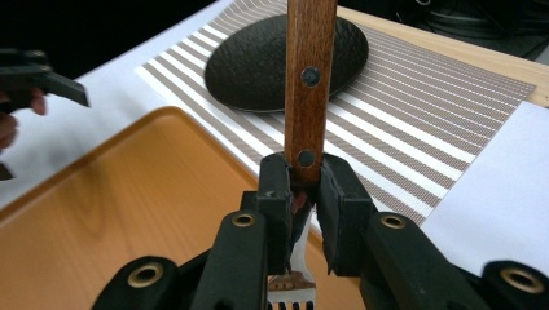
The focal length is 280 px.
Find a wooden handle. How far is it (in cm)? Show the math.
Position in the image: (313, 94)
Edges: (284, 91), (327, 93)
Apparent size = sqrt((327 - 284)**2 + (93 - 91)**2) = 43 px
Physical size ~ 1.3 cm
Distance = focal length * physical size / apparent size = 280 * 1.3 / 43 = 8.5 cm
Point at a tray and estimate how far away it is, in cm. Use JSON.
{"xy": [137, 203], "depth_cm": 28.2}
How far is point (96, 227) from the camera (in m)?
0.273
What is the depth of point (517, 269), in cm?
5.4
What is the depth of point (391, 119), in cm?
28.9
